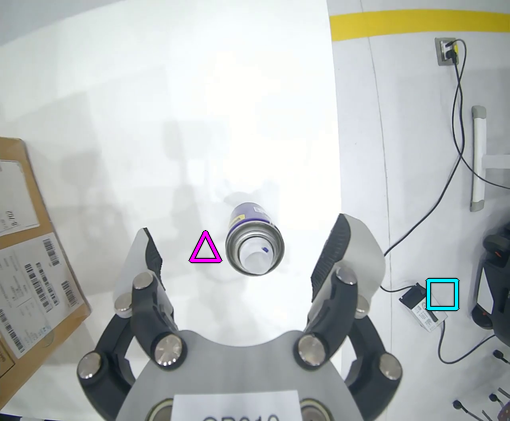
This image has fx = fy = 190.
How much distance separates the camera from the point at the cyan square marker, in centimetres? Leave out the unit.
95.2

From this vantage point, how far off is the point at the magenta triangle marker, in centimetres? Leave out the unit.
23.9

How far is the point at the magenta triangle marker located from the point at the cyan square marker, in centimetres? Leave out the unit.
134.1

